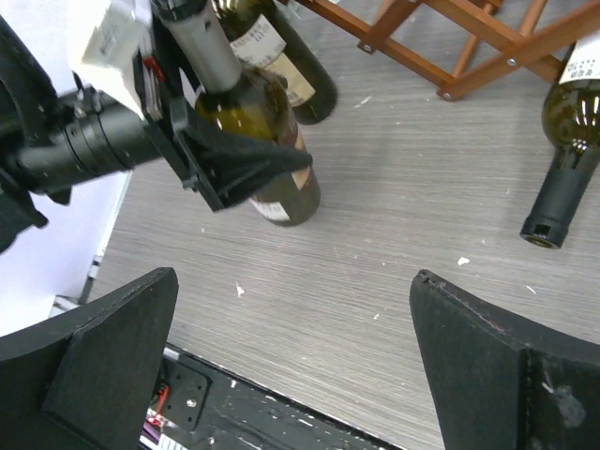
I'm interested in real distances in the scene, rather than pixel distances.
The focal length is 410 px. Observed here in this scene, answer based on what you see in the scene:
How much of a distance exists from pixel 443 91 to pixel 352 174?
0.452ft

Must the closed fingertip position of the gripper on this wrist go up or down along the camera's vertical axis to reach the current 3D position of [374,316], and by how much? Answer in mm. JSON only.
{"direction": "down", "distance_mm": 79}

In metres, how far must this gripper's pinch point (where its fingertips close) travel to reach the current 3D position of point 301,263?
0.354

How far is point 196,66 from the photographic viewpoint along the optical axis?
263 mm

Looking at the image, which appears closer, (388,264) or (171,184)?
(388,264)

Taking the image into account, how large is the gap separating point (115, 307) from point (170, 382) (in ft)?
1.620

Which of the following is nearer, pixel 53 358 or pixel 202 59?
pixel 53 358

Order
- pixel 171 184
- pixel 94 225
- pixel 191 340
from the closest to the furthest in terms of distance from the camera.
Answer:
1. pixel 191 340
2. pixel 171 184
3. pixel 94 225

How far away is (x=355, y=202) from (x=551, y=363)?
0.425 meters

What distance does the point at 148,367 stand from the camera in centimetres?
12.3

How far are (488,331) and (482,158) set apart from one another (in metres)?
0.382

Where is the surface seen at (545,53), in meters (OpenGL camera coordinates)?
(0.197, 0.138, -0.326)

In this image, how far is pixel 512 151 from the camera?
414mm

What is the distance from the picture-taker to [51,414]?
7.5 cm

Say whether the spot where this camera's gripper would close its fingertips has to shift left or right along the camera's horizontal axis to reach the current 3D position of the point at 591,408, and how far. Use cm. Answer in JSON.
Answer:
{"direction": "right", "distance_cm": 4.6}

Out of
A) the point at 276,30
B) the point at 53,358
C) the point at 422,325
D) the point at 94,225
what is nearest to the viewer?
the point at 53,358

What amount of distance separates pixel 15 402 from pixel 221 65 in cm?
24.3

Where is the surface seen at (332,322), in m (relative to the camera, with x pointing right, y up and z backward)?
(0.037, -0.110, -0.459)

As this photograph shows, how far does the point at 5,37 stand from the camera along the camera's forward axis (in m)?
0.230

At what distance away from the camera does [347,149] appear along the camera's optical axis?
0.515 metres

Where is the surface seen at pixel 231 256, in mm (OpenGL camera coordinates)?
(-95, -44, -561)

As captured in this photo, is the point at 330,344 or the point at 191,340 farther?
the point at 191,340

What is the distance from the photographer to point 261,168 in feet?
0.977

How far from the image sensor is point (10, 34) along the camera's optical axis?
23.4 centimetres

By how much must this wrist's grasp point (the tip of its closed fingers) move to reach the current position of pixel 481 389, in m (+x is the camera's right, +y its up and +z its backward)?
(0.045, -0.018, 0.057)

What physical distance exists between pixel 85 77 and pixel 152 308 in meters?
0.161

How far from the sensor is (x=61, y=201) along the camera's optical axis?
325 mm
